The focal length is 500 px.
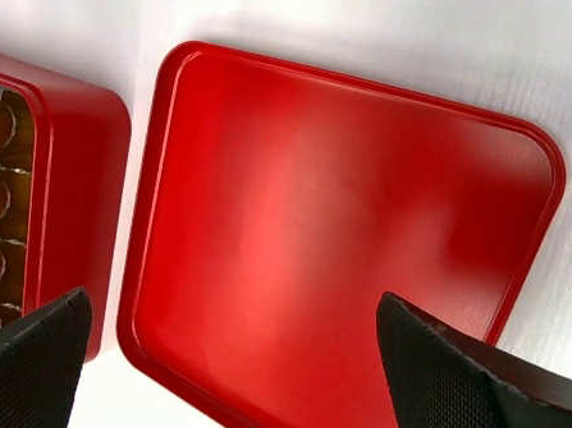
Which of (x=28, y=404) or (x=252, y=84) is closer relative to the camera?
(x=28, y=404)

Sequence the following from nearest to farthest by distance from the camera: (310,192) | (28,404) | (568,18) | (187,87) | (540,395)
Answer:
(540,395)
(28,404)
(568,18)
(310,192)
(187,87)

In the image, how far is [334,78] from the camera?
0.709 ft

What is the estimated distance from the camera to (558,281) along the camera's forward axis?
18.9 cm

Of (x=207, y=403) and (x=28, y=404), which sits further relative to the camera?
(x=207, y=403)

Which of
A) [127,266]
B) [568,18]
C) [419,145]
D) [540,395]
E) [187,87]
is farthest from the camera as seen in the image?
[127,266]

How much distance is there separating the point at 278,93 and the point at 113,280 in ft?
0.51

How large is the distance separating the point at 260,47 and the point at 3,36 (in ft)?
0.65

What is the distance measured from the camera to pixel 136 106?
0.895ft

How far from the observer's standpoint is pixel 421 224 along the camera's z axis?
20.8cm

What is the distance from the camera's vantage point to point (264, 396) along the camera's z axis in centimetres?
25.7

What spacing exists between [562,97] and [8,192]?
268mm

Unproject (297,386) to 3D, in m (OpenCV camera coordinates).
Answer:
(0.006, 0.086, 0.247)

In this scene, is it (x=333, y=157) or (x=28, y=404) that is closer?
(x=28, y=404)

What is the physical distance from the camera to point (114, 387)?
0.32m

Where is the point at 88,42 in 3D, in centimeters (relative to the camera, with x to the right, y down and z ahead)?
(-11.3, -9.8, 28.3)

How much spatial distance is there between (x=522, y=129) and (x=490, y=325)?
0.07 m

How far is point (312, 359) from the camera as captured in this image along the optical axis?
0.24 m

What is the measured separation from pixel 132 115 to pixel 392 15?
147mm

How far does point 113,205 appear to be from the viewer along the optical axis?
28.2 cm

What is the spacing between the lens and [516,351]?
19.8cm

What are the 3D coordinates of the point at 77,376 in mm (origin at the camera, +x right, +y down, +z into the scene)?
(-58, 45, 131)

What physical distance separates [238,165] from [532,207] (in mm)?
128
